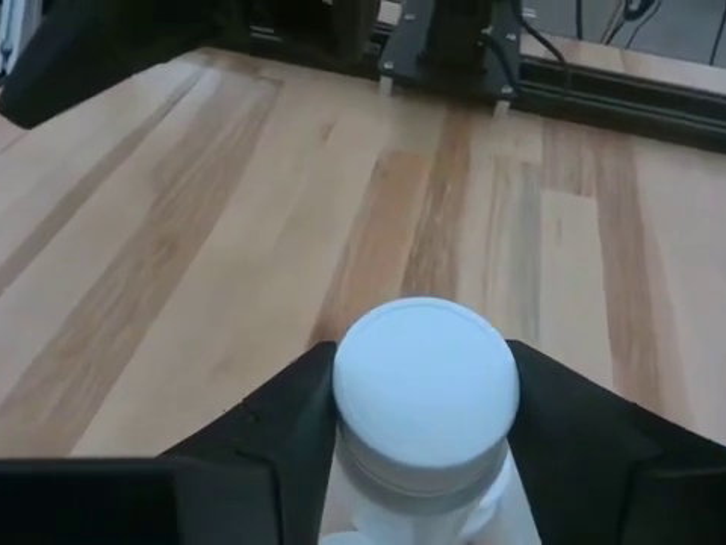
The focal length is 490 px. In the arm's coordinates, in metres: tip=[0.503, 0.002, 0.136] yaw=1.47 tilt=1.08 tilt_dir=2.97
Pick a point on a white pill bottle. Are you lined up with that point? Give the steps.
White pill bottle: pixel (424, 386)
Going straight down, the gripper lands at: (418, 359)
Offset right in the image: about -0.003 m
Offset up in the image: about -0.013 m
Image right, in the arm's axes = (cos(yaw), sin(yaw)) = (cos(1.47), sin(1.47)) = (0.101, 0.995)
Image up, in the arm's axes = (-sin(yaw), cos(yaw)) = (-0.995, 0.101)
Move = offset right * image right + offset up * image up = -0.003 * (0.101, 0.995) + (-0.013) * (-0.995, 0.101) = (0.013, -0.004) m
Target = tip + move = (0.503, 0.002) + (0.013, -0.004) = (0.516, -0.002) m
Length of the move = sqrt(0.013^2 + (-0.004)^2) = 0.014 m
Lined up (within 0.02 m)? 0.014 < 0.02, so yes
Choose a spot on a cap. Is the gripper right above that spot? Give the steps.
Cap: pixel (416, 453)
Going straight down, the gripper lands at: (418, 359)
Offset right in the image: about -0.004 m
Offset up in the image: about -0.026 m
Image right, in the arm's axes = (cos(yaw), sin(yaw)) = (cos(1.47), sin(1.47)) = (0.101, 0.995)
Image up, in the arm's axes = (-sin(yaw), cos(yaw)) = (-0.995, 0.101)
Move = offset right * image right + offset up * image up = -0.004 * (0.101, 0.995) + (-0.026) * (-0.995, 0.101) = (0.025, -0.007) m
Target = tip + move = (0.503, 0.002) + (0.025, -0.007) = (0.528, -0.005) m
Length of the move = sqrt(0.025^2 + (-0.007)^2) = 0.026 m
Lined up (within 0.02 m)? 0.026 >= 0.02, so no
